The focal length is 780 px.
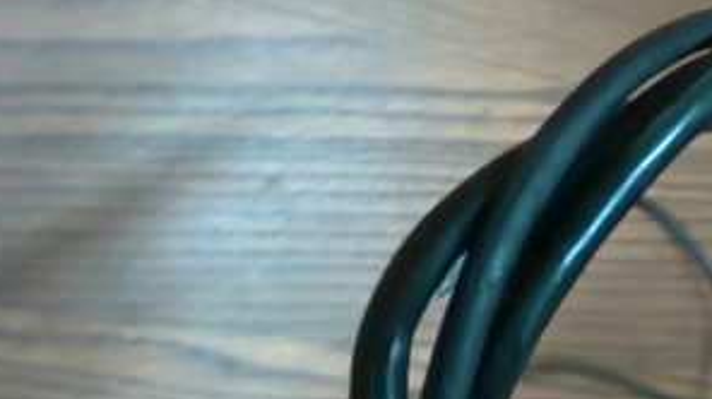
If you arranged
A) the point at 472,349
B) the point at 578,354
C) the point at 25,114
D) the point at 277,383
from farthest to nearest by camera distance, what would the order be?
the point at 578,354, the point at 277,383, the point at 25,114, the point at 472,349

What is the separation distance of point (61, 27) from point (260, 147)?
7.8cm

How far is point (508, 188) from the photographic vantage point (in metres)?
0.07

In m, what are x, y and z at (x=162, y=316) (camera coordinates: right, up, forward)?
(-0.068, -0.042, 0.287)

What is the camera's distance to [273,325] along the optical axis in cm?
29.8

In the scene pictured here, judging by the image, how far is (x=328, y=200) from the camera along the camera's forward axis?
30.6cm

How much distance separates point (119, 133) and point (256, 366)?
0.319 feet

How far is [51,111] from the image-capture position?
0.28 meters

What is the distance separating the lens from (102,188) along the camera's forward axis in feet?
0.93

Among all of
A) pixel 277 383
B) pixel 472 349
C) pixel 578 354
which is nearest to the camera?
pixel 472 349

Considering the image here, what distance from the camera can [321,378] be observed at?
303 millimetres

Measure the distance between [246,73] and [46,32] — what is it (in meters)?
0.07

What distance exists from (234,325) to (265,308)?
0.01 meters

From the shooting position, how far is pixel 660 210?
352 mm

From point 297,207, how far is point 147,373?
0.262 feet

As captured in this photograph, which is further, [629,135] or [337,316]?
[337,316]

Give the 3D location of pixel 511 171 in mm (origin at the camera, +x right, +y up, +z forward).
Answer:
(15, 3, 72)

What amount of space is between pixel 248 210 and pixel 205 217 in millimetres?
16

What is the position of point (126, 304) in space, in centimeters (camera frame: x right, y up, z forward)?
(-8.0, -3.7, 28.4)

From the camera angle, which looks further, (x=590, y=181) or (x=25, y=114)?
(x=25, y=114)

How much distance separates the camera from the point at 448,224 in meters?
0.07

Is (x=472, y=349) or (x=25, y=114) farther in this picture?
(x=25, y=114)

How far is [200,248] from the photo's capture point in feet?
0.96
